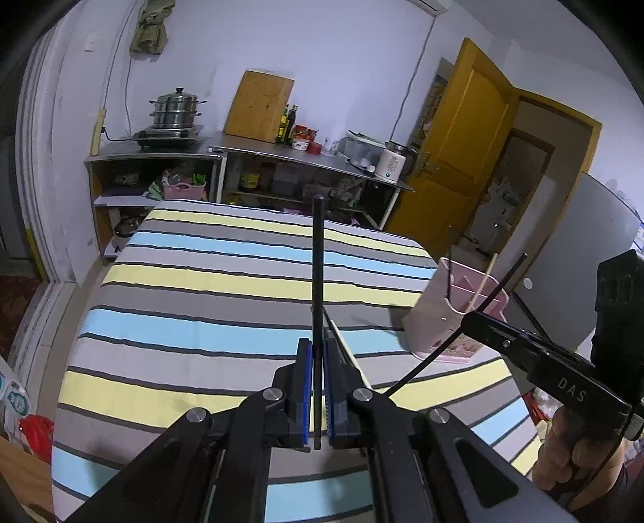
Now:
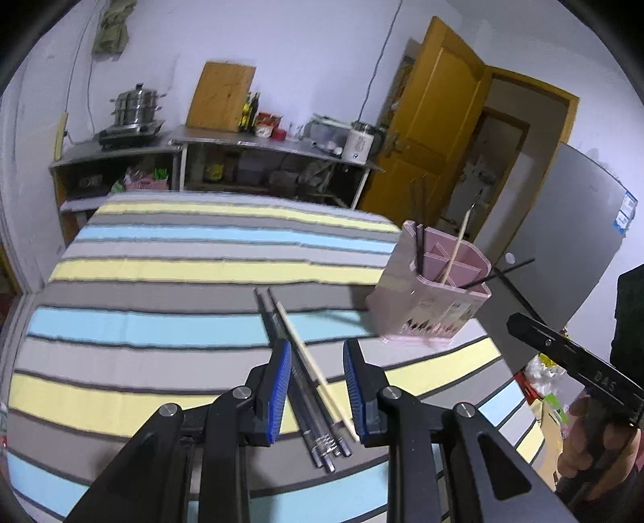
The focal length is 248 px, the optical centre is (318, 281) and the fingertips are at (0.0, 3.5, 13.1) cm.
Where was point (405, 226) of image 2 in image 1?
[442, 261]
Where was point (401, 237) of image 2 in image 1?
[437, 270]
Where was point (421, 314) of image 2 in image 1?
[448, 337]
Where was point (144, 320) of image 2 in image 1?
[214, 329]
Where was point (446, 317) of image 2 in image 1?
[468, 339]
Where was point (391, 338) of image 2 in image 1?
[421, 355]
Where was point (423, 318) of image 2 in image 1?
[450, 340]
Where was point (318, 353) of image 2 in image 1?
[364, 364]
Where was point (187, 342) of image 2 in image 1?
[256, 351]
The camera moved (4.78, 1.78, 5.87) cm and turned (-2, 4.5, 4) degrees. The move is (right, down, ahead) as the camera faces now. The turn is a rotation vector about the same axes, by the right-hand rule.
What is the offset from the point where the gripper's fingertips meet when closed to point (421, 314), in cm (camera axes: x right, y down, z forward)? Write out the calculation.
Same point in image 1: (448, 337)
Lens distortion: too large to triangulate
Depth ≈ 30.4 cm
Right of the camera ≈ 13.4 cm
Down from the camera ≈ 4.4 cm
Offset = (right, down, depth) - fingertips = (13.4, 4.4, 30.4) - (0.0, 3.5, 13.1) = (13.4, 0.9, 17.3) cm
Would the fingertips close on that exact spot? no
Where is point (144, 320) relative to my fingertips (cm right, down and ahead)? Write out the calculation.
Same point in image 1: (214, 329)
Lens distortion: too large to triangulate
Depth ≈ 23.6 cm
Right of the camera ≈ -20.5 cm
Down from the camera ≈ 4.7 cm
Offset = (right, down, depth) - fingertips = (-20.5, 4.7, 23.6) - (0.0, 3.5, 13.1) = (-20.5, 1.2, 10.5) cm
Would the fingertips close on that exact spot? no
